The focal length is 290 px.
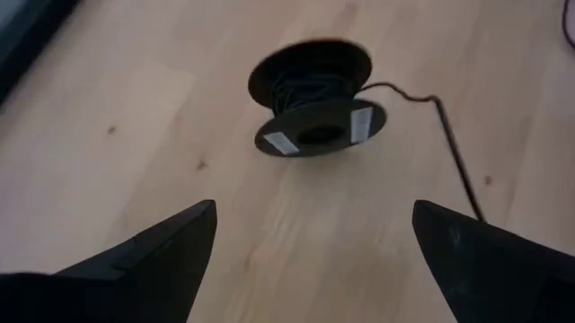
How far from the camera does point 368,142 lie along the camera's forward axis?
18.8 cm

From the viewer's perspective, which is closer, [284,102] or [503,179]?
[284,102]

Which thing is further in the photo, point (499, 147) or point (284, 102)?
point (499, 147)

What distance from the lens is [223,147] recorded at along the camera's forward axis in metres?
0.193

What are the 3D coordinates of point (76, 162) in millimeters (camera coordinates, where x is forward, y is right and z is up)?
(198, -146, 1)

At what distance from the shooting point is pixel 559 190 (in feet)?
0.560

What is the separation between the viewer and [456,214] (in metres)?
0.092

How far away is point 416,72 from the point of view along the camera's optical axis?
19.9 centimetres

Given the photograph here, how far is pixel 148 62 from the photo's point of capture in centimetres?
21.7

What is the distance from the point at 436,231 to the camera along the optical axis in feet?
0.301

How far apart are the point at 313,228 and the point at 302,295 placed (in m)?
0.038

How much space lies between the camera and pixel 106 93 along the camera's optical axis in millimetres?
212

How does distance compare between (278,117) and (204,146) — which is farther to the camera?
(204,146)

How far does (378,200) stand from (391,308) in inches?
2.37

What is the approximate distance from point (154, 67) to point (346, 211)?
6.80 inches

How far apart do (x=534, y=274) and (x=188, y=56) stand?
0.741ft

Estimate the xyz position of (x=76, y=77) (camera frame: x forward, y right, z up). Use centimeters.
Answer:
(21.8, -16.1, 6.5)

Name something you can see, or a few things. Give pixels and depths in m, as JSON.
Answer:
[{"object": "small black spool", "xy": [314, 100], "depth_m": 0.135}]
